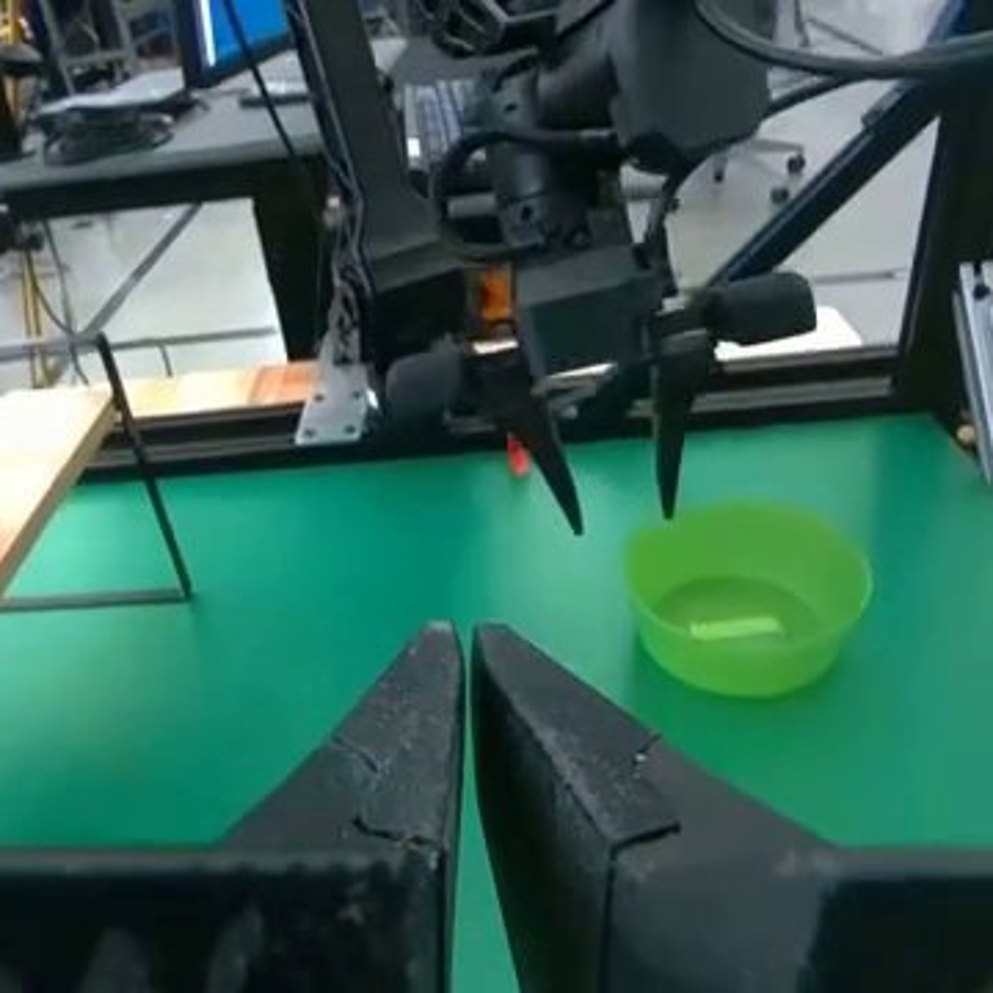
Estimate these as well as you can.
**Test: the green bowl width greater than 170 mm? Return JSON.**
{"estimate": false}

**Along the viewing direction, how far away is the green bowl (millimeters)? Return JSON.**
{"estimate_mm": 501}

